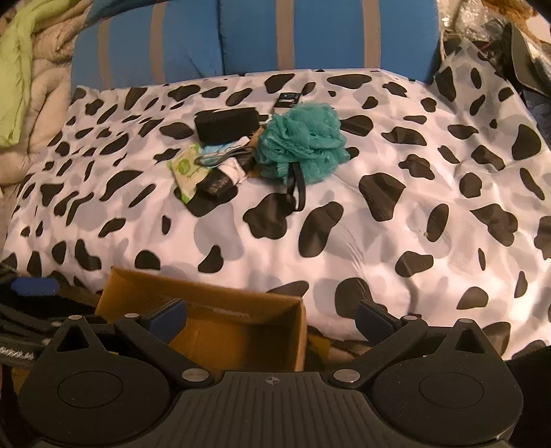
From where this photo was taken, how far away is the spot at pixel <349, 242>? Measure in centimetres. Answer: 29.9 cm
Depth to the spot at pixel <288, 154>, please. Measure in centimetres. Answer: 31.7 cm
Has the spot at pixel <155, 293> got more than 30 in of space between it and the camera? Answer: no
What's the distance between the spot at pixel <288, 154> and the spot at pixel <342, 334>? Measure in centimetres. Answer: 24.6 cm
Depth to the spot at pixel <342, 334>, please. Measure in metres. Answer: 0.322 m
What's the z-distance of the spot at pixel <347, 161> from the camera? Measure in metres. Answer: 0.360 m
